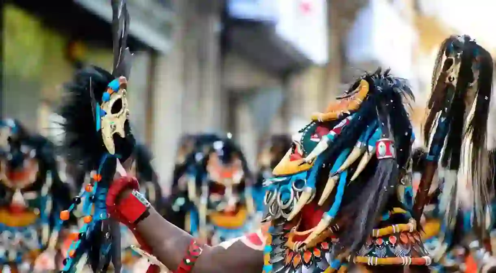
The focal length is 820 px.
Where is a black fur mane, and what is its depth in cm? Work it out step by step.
Pixel: (84, 119)
Endpoints: (83, 69), (94, 168)
Apparent span = sqrt((94 - 83)^2 + (168 - 69)^2) = 100 px
Actual span: about 22.9 cm
Depth = focal length * actual span / apparent span = 820 * 22.9 / 100 = 187.8 cm
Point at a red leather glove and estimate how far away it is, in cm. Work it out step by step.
Pixel: (120, 196)
Endpoints: (118, 220), (124, 176)
Apparent span = sqrt((124 - 118)^2 + (220 - 176)^2) = 44 px
Actual span: about 9.9 cm
Depth = focal length * actual span / apparent span = 820 * 9.9 / 44 = 184.5 cm
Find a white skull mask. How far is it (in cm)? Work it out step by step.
Pixel: (114, 113)
Endpoints: (109, 152), (119, 78)
Apparent span = sqrt((119 - 109)^2 + (152 - 78)^2) = 75 px
Actual span: about 16.9 cm
Depth = focal length * actual span / apparent span = 820 * 16.9 / 75 = 184.8 cm
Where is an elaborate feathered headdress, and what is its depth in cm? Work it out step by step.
Pixel: (346, 160)
Endpoints: (295, 245), (403, 79)
Apparent span = sqrt((403 - 295)^2 + (245 - 79)^2) = 198 px
Actual span: about 42.2 cm
Depth = focal length * actual span / apparent span = 820 * 42.2 / 198 = 174.8 cm
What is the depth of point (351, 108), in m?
1.763
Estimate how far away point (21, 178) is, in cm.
275.1
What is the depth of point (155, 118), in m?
2.661
